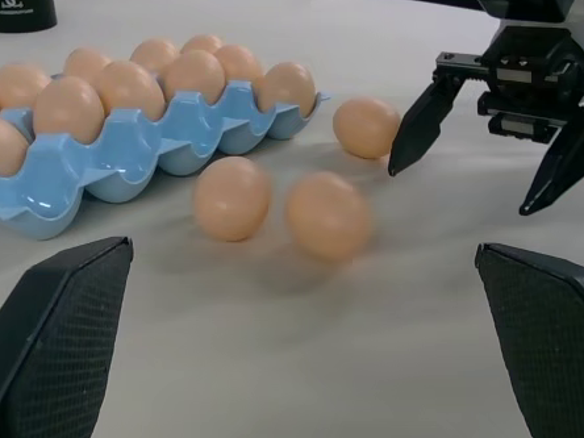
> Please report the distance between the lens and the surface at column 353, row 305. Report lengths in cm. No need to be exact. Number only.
23
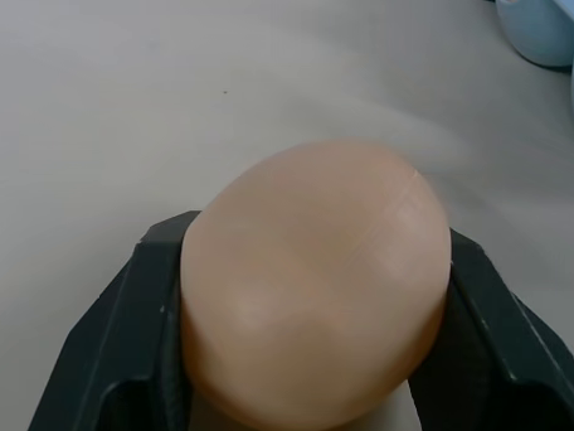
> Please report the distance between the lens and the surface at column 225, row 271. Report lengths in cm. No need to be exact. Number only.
7
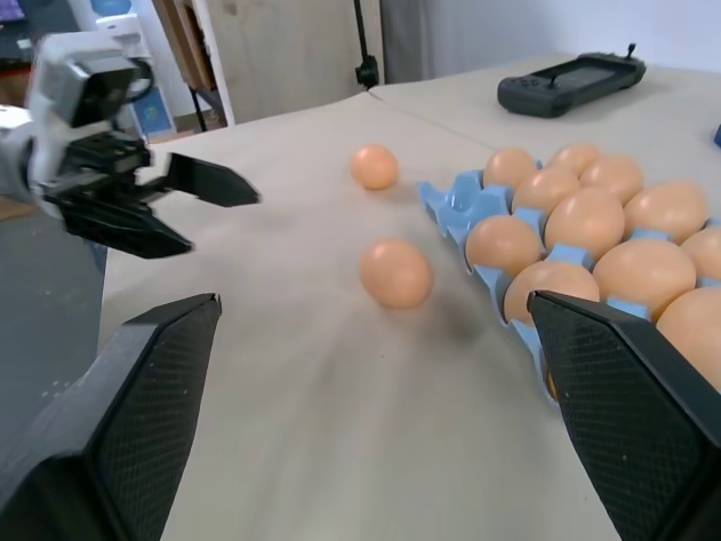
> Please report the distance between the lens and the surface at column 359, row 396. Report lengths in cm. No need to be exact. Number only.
23
